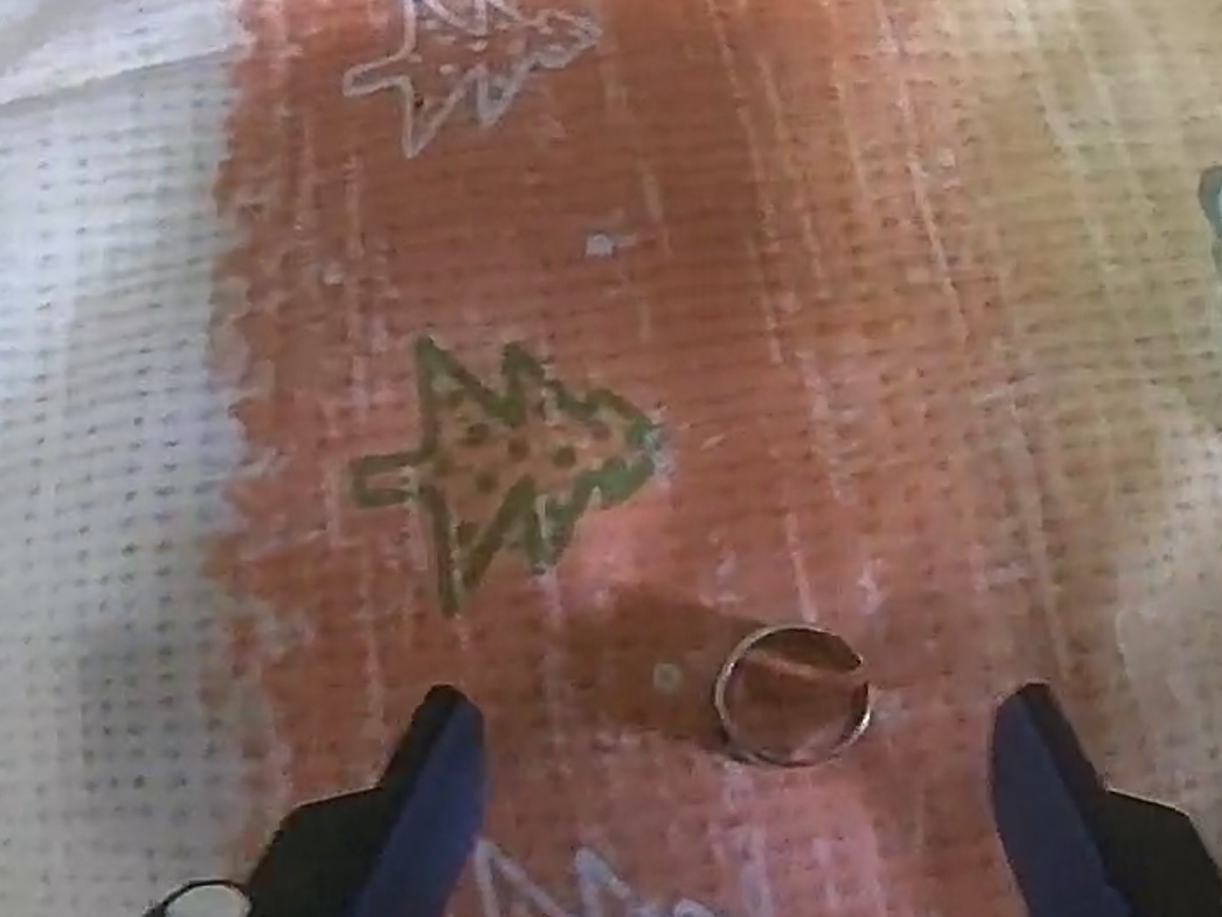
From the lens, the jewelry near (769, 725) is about 13.2 centimeters away.
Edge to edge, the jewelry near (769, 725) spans 2.1 centimeters.
